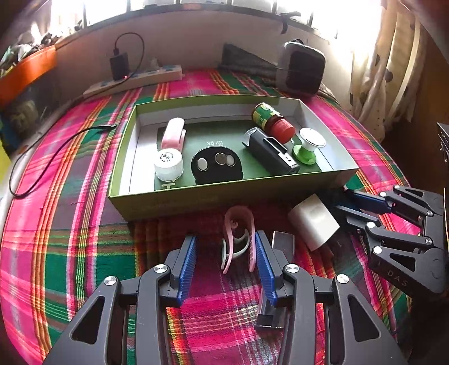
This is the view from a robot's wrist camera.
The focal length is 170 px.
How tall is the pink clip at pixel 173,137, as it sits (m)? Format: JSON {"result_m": 0.028}
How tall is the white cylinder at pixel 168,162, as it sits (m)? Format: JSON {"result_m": 0.022}
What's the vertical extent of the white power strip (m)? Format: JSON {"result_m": 0.025}
